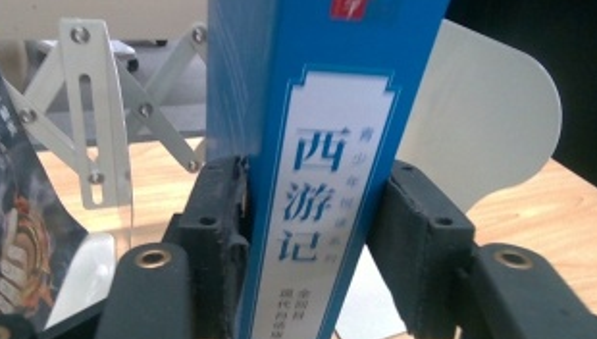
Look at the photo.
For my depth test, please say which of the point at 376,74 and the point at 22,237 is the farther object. the point at 22,237
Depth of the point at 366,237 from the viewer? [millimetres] 99 mm
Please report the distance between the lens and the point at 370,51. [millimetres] 73 mm
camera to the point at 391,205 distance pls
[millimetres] 88 mm
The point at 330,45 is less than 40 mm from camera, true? no
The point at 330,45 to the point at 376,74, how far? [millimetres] 10 mm
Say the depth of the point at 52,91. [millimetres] 231 mm
